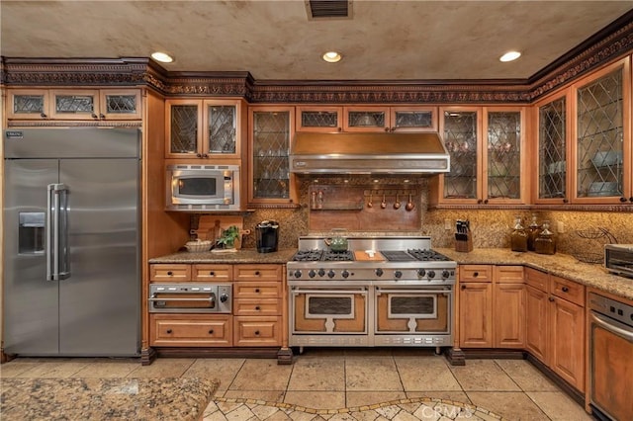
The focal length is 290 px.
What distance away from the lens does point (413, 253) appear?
3051 mm

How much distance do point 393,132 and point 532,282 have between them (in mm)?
1917

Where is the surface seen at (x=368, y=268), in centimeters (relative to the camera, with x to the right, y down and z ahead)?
(48, 54, 268)

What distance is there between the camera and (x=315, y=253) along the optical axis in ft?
9.98

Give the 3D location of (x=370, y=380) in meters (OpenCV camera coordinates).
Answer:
(0.45, 1.43, 2.42)

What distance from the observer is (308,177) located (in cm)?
334

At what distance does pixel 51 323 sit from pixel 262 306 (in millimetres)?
1901

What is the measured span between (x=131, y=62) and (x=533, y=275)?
410 centimetres

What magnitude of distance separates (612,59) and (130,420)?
3.53 meters

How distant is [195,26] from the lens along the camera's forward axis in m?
2.17

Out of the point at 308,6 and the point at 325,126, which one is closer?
the point at 308,6

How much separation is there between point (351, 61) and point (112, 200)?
2521 millimetres

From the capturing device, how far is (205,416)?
6.82 feet

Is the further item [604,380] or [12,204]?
[12,204]

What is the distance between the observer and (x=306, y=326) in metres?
2.72

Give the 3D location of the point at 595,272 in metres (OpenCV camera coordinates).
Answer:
(2.12, 0.47, 2.20)

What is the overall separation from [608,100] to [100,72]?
4340mm

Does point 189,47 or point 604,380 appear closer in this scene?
point 604,380

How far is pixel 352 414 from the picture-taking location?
2.04 metres

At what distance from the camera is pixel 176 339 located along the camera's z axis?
2.74 metres

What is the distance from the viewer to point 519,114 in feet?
10.3
